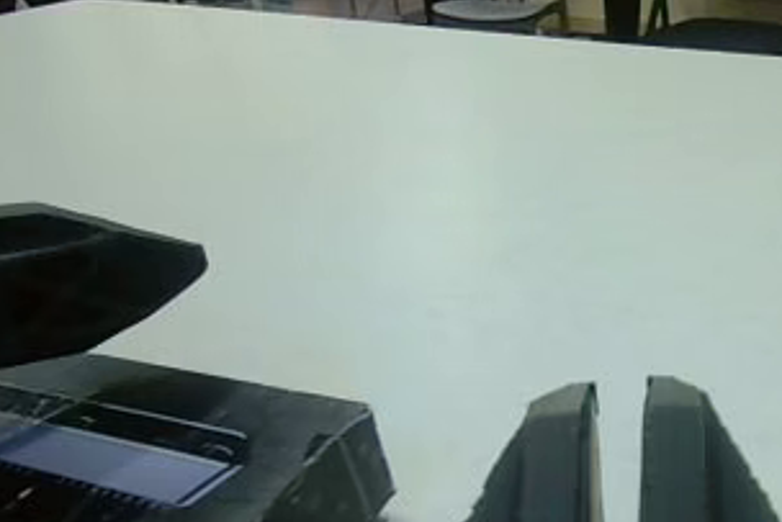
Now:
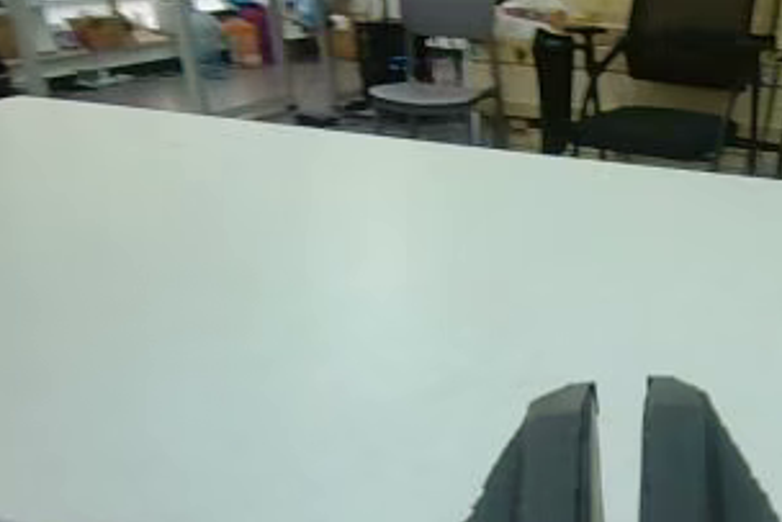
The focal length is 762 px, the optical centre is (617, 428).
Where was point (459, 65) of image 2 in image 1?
out of view
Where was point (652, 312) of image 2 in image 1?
[728, 186]
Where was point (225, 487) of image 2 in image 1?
[286, 337]
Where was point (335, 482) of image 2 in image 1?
[397, 335]
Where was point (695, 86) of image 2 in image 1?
out of view
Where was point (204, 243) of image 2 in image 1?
[266, 123]
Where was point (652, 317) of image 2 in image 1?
[728, 192]
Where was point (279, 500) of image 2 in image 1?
[340, 350]
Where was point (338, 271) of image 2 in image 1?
[400, 148]
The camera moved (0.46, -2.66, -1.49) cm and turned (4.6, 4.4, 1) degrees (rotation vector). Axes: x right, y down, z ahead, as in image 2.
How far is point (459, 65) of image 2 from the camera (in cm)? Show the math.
In image 1: out of view, so can't triangulate
Depth: about 294.9 cm
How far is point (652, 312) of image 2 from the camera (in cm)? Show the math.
In image 1: (728, 186)
Lens distortion: small
Corrected for the turn = (728, 186) rotated by (-4.6, -4.4, -1) degrees = (663, 252)
Parallax in y = 252 - 312 = -60 px
Pixels from centre = 252 - 428 = -176 px
Depth = (focal length * move down - pixels from centre * move ahead) / parallax = (762 * (-2.66) - (-176) * (-1.49)) / (-60) = (-2026.92 - 262.24) / (-60) = -2289.16 / (-60) = 38.2 cm
